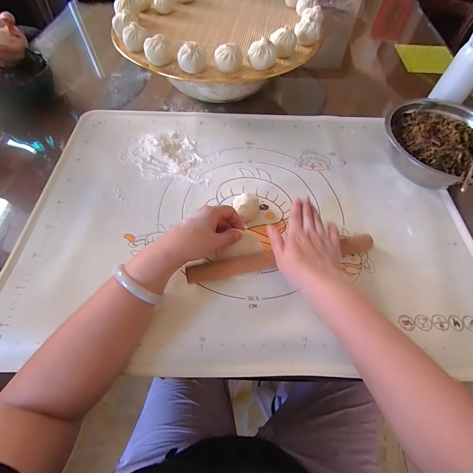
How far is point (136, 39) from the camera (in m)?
0.42
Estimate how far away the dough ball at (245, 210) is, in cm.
42.0
